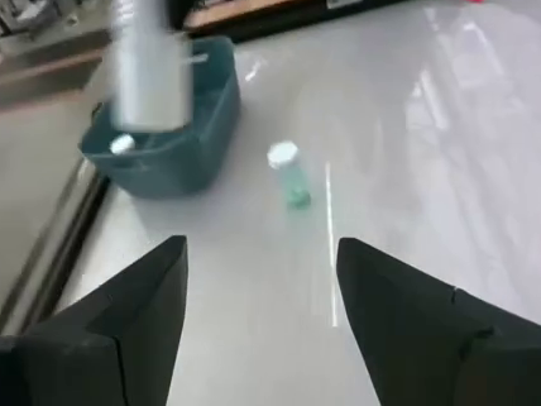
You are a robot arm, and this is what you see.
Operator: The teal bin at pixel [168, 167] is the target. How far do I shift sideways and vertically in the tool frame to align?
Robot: The sideways and vertical offset from the gripper's axis to the teal bin at pixel [168, 167] is 69 mm to the left and 70 mm down.
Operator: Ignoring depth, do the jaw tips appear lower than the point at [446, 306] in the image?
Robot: No.
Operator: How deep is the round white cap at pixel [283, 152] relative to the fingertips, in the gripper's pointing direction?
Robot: The round white cap at pixel [283, 152] is 239 mm ahead.
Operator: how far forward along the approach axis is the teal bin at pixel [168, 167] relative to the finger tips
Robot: 290 mm in the pointing direction.
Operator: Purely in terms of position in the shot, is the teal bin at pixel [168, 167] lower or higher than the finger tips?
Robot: The teal bin at pixel [168, 167] is higher in the shot.
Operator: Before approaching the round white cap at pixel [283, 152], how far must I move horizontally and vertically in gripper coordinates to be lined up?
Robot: The in-plane displacement from the gripper axis to the round white cap at pixel [283, 152] amounts to 37 mm to the right and 40 mm down.
